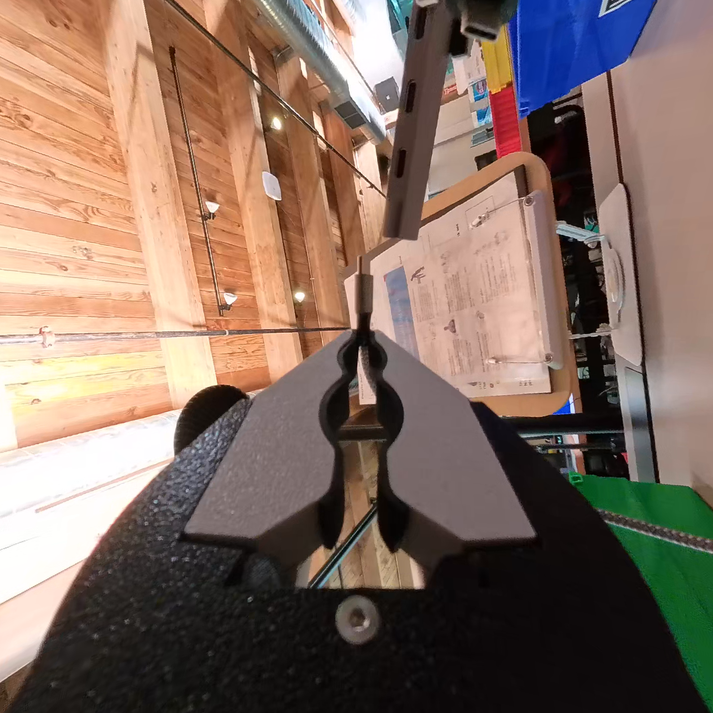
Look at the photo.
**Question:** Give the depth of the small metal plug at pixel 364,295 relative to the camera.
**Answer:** 5.4 in.

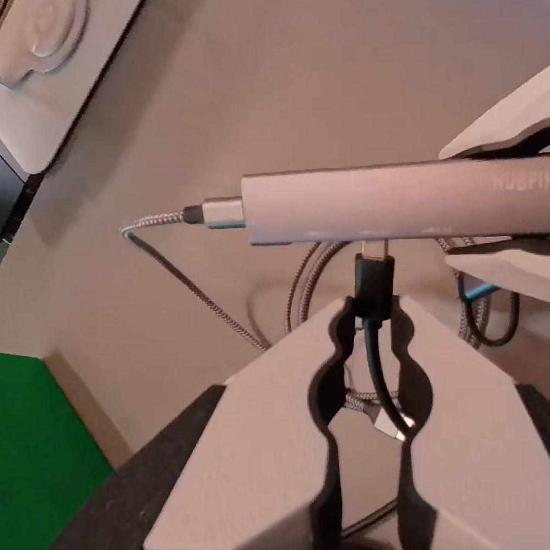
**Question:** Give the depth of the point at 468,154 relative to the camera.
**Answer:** 4.8 in.

